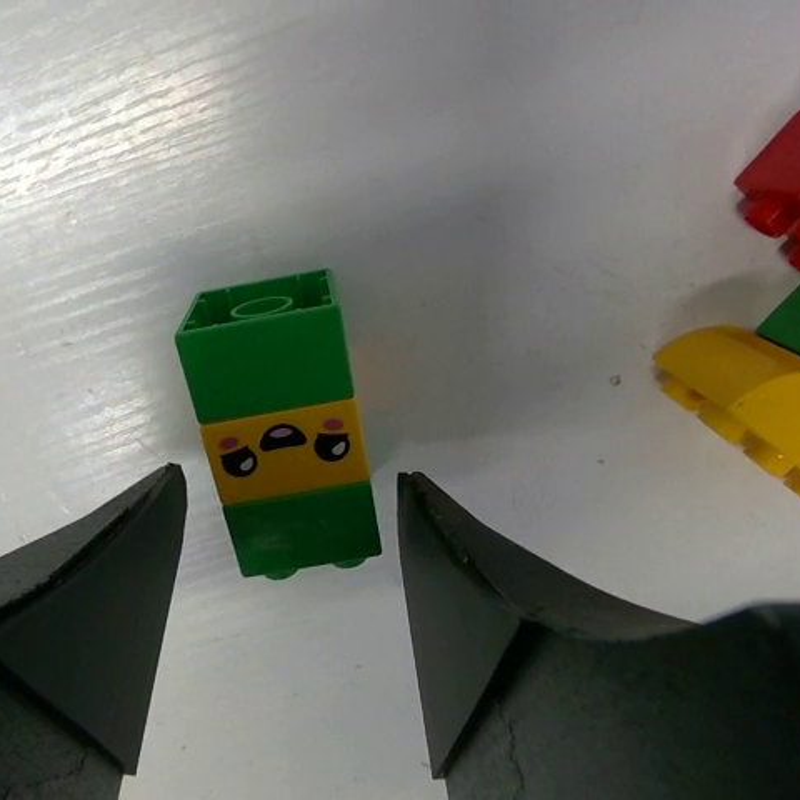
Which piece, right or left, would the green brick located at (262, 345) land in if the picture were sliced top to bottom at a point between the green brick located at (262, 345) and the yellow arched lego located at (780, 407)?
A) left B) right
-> A) left
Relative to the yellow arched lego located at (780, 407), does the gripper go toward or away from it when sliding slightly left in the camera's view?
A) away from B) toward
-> A) away from
